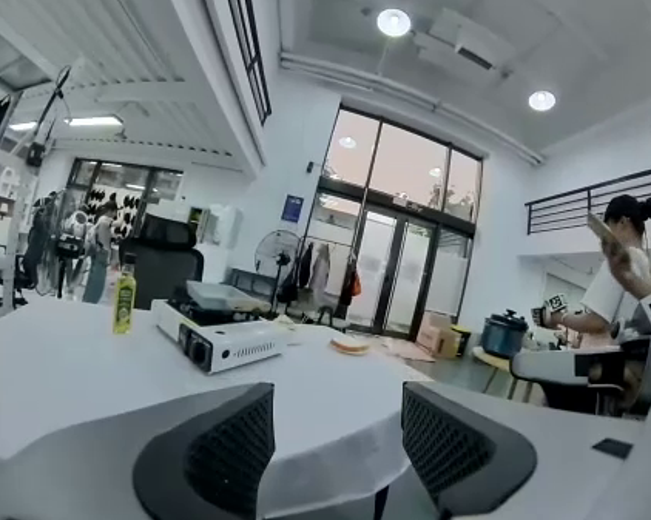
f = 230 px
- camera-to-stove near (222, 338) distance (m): 0.48
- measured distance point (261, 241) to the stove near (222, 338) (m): 3.48
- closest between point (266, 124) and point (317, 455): point (317, 455)
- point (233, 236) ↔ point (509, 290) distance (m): 5.87
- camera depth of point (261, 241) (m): 3.83
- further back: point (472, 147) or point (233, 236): point (472, 147)
